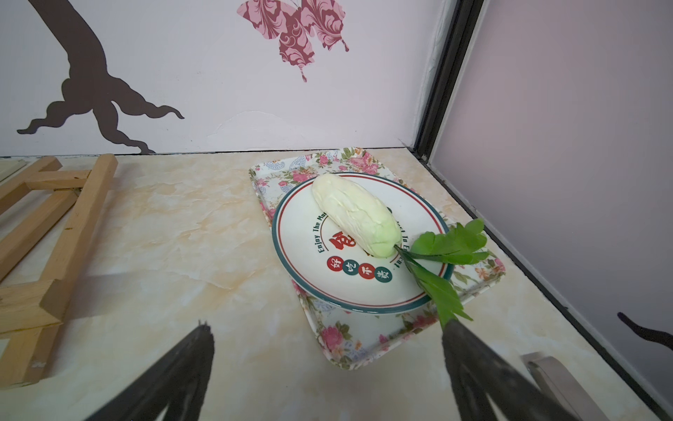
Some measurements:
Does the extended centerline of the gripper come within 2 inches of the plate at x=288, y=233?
no
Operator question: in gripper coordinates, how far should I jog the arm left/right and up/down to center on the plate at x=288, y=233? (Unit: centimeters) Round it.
5 centimeters to the left, 6 centimeters down
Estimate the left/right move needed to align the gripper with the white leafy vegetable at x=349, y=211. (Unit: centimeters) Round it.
2 centimeters to the right
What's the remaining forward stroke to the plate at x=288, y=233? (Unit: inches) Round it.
roughly 6 inches
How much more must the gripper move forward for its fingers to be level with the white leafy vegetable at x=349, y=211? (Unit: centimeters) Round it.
roughly 17 centimeters
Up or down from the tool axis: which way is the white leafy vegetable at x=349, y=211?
down
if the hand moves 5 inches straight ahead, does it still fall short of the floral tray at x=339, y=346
no
